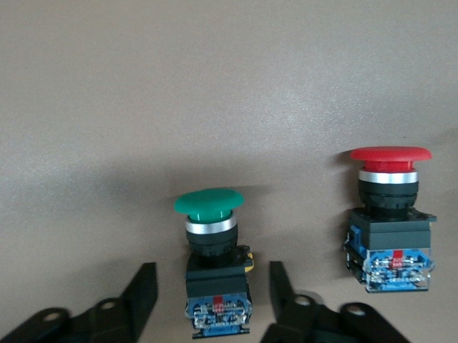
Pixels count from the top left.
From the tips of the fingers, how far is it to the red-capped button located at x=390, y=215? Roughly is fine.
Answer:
Around 10 cm.
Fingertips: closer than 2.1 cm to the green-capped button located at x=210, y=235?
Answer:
No.
